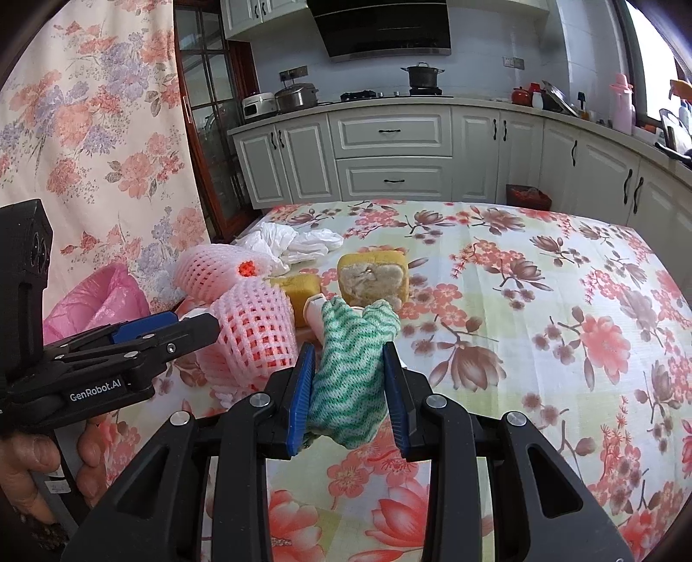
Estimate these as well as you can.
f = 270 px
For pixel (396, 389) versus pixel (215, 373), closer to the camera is pixel (396, 389).
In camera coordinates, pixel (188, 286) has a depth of 25.0 centimeters.
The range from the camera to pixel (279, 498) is 13.7 centimeters.
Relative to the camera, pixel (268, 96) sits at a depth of 160.0 centimeters.
